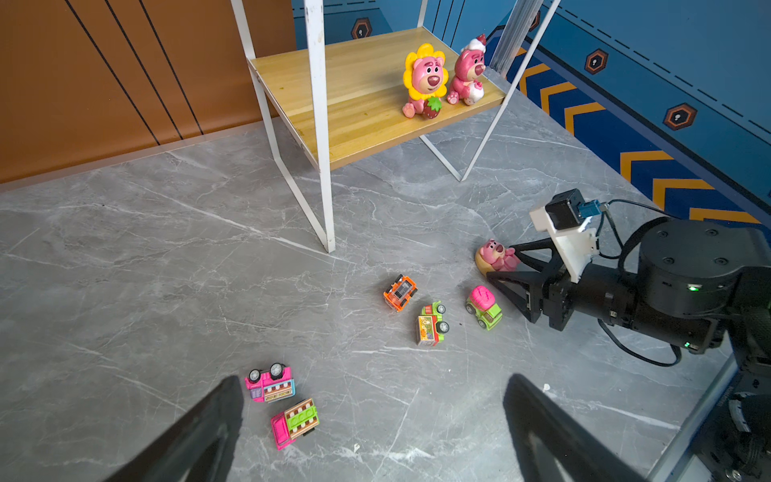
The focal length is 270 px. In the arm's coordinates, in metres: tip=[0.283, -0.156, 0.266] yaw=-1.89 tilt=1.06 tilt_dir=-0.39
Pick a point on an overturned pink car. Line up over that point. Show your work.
Overturned pink car: at (270, 382)
Spot straight below the gripper: (346, 418)
Offset right in the image ≈ -0.085 m
Offset up in the image ≈ 0.030 m
Image right, in the arm's axes = (cos(yaw), sin(yaw)) = (cos(-1.89), sin(-1.89)) = (-0.314, -0.949)
Image up, in the arm's axes = (-sin(yaw), cos(yaw)) = (0.949, -0.314)
Move = offset right × image right + offset up × image up = -0.085 × (-0.314, -0.949) + 0.030 × (0.949, -0.314) = (0.055, 0.071) m
Goal = tip + move = (0.283, -0.156) + (0.055, 0.071) = (0.338, -0.085) m
Distance to move = √(0.055² + 0.071²) = 0.090 m
Lined up to begin with (within 0.02 m)? 0.090 ≥ 0.02, so no
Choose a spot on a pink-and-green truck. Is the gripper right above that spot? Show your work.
Pink-and-green truck: at (296, 422)
Spot straight below the gripper: (346, 418)
Offset right in the image ≈ -0.051 m
Offset up in the image ≈ -0.004 m
Image right, in the arm's axes = (cos(yaw), sin(yaw)) = (cos(-1.89), sin(-1.89)) = (-0.314, -0.949)
Image up, in the arm's axes = (-sin(yaw), cos(yaw)) = (0.949, -0.314)
Move = offset right × image right + offset up × image up = -0.051 × (-0.314, -0.949) + (-0.004) × (0.949, -0.314) = (0.012, 0.050) m
Goal = tip + move = (0.283, -0.156) + (0.012, 0.050) = (0.295, -0.106) m
Distance to move = √(0.012² + 0.050²) = 0.051 m
Lined up (within 0.02 m)? 0.051 ≥ 0.02, so no
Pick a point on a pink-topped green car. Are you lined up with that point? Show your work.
Pink-topped green car: at (484, 306)
Spot straight below the gripper: (346, 418)
Offset right in the image ≈ 0.177 m
Offset up in the image ≈ 0.115 m
Image right, in the arm's axes = (cos(yaw), sin(yaw)) = (cos(-1.89), sin(-1.89)) = (-0.314, -0.949)
Image up, in the arm's axes = (-sin(yaw), cos(yaw)) = (0.949, -0.314)
Move = offset right × image right + offset up × image up = 0.177 × (-0.314, -0.949) + 0.115 × (0.949, -0.314) = (0.054, -0.204) m
Goal = tip + move = (0.283, -0.156) + (0.054, -0.204) = (0.337, -0.360) m
Distance to move = √(0.054² + (-0.204)²) = 0.211 m
Lined up (within 0.02 m)? 0.211 ≥ 0.02, so no
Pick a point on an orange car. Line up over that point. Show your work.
Orange car: at (400, 292)
Spot straight below the gripper: (346, 418)
Offset right in the image ≈ 0.063 m
Offset up in the image ≈ 0.130 m
Image right, in the arm's axes = (cos(yaw), sin(yaw)) = (cos(-1.89), sin(-1.89)) = (-0.314, -0.949)
Image up, in the arm's axes = (-sin(yaw), cos(yaw)) = (0.949, -0.314)
Move = offset right × image right + offset up × image up = 0.063 × (-0.314, -0.949) + 0.130 × (0.949, -0.314) = (0.104, -0.101) m
Goal = tip + move = (0.283, -0.156) + (0.104, -0.101) = (0.387, -0.257) m
Distance to move = √(0.104² + (-0.101)²) = 0.145 m
Lined up to begin with (within 0.02 m)? 0.145 ≥ 0.02, so no
